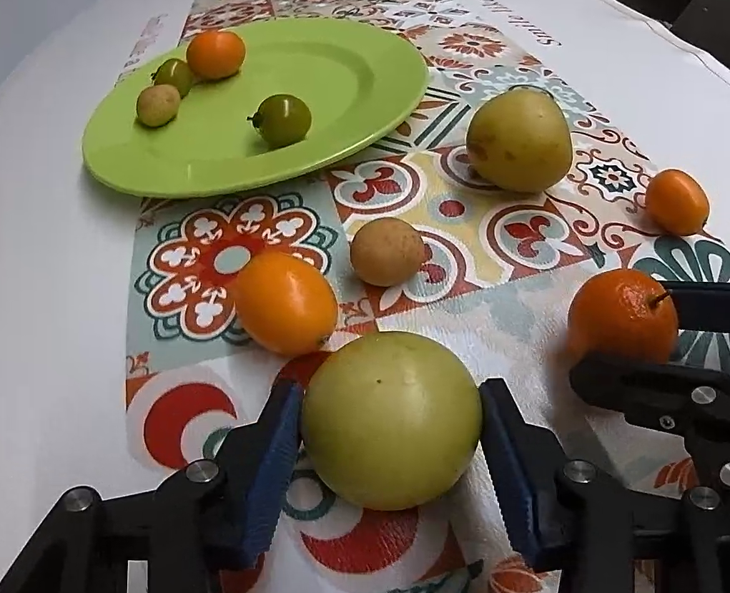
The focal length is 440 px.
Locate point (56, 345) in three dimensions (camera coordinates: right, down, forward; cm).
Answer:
(-13.5, 2.3, 15.8)

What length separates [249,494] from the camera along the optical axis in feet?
0.245

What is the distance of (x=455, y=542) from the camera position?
114mm

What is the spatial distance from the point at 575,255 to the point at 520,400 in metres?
0.075

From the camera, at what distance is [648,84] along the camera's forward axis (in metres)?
0.282

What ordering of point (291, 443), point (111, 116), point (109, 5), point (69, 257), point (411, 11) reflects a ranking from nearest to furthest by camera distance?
point (291, 443), point (69, 257), point (111, 116), point (411, 11), point (109, 5)

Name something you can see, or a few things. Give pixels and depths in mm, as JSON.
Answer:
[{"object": "small brown fruit", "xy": [387, 252], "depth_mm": 152}, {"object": "patterned runner", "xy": [545, 234], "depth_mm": 181}, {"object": "orange kumquat", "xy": [287, 302], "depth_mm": 135}, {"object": "yellow pear", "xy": [518, 139], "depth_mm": 165}, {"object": "white table", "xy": [23, 291], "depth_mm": 176}]

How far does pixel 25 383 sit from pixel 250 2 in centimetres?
45.7

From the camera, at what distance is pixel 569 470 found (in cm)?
7.4

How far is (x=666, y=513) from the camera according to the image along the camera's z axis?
0.062 meters

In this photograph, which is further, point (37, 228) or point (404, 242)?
point (37, 228)

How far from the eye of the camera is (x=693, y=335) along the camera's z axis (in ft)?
0.482

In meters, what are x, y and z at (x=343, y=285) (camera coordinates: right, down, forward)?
(-0.008, -0.004, 0.170)

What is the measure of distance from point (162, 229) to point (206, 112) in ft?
0.324

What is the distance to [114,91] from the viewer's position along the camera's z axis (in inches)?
9.77

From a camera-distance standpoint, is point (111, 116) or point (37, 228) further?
point (111, 116)

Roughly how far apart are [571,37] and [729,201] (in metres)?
0.237

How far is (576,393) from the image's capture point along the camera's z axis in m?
0.129
